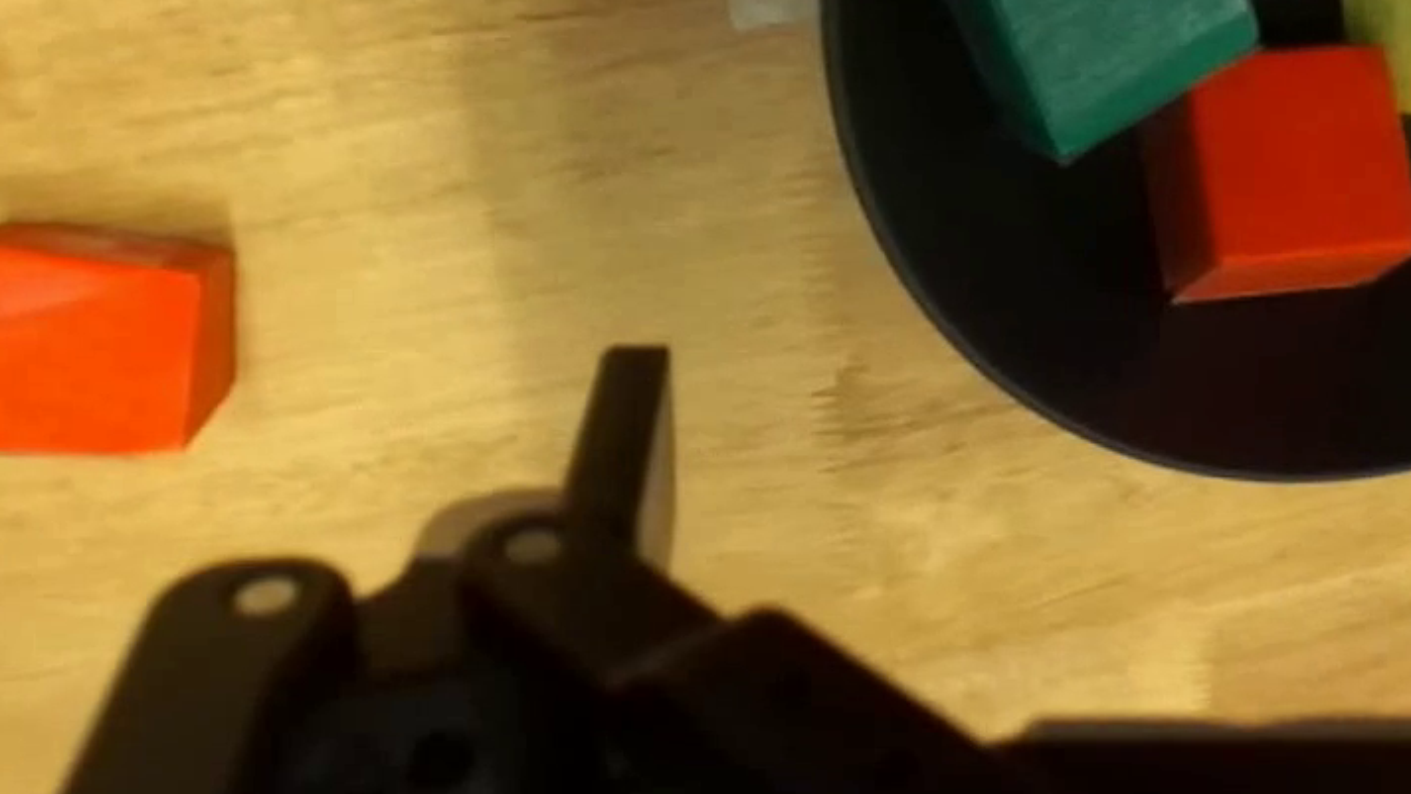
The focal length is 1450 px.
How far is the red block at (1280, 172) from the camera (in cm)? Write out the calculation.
Real size ≈ 4.2 cm
Opposite edges: (1151, 194), (1405, 152)
Size in pixels = sqrt((1405 - 1151)^2 + (194 - 152)^2) = 257 px
Distance = focal length * real size / size in pixels = 1450 * 4.2 / 257 = 23.7 cm
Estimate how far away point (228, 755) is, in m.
0.09
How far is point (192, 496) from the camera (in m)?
0.29
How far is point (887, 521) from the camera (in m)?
0.31
